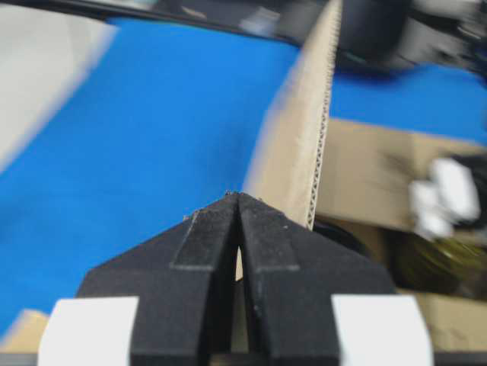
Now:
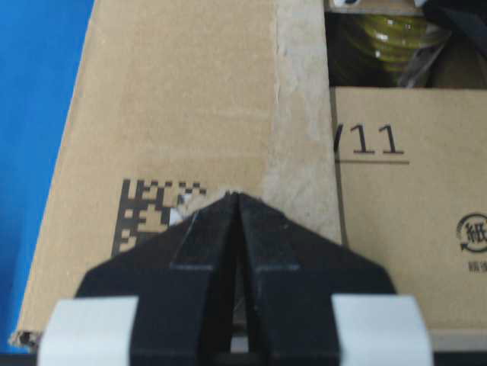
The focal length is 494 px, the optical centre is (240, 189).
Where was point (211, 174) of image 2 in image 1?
hidden
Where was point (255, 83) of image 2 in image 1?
hidden
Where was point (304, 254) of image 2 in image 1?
on the gripper
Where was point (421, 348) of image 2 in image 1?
on the gripper
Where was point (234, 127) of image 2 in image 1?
hidden
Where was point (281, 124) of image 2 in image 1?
hidden
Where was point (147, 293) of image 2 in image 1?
on the gripper
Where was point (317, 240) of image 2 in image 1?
on the gripper
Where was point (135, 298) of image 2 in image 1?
on the gripper
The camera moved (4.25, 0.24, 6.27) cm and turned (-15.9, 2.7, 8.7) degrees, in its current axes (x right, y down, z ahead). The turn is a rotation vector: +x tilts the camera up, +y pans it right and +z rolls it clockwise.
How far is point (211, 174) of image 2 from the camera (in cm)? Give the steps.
Same point in image 1: hidden, so can't triangulate
Depth by eye ≈ 18.3 cm
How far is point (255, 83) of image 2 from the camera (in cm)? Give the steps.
Same point in image 1: hidden, so can't triangulate
Depth by eye ≈ 20.4 cm
